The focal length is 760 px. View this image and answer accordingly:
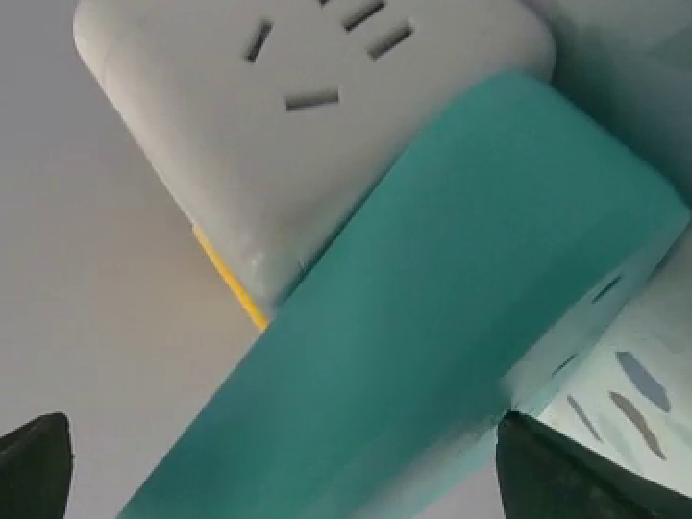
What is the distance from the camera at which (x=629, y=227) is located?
9.6cm

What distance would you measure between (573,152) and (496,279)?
0.02 metres

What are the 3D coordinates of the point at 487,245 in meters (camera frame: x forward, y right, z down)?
(0.099, 0.018, -0.002)

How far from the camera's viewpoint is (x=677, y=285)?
0.12 meters

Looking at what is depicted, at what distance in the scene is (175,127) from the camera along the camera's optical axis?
0.357ft

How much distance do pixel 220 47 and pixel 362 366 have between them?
0.05 meters

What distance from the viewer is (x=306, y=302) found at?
10.8 centimetres

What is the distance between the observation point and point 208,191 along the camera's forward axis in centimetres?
10.6

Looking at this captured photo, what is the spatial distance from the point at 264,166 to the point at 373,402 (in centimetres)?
3.6

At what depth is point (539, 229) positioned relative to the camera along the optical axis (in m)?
0.10

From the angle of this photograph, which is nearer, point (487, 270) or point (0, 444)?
point (487, 270)

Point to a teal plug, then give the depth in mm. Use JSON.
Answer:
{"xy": [429, 370], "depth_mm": 101}

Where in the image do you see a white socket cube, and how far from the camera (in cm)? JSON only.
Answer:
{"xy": [295, 81], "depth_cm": 10.8}

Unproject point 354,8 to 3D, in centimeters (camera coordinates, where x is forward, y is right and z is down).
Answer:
(11.1, 0.1, -3.5)

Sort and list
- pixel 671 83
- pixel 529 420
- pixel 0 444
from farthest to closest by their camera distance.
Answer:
pixel 529 420, pixel 0 444, pixel 671 83

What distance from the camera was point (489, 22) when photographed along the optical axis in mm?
107

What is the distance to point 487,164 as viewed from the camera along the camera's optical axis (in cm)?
10.0

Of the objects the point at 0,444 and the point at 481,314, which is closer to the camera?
the point at 481,314

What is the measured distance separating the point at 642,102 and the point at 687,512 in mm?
55
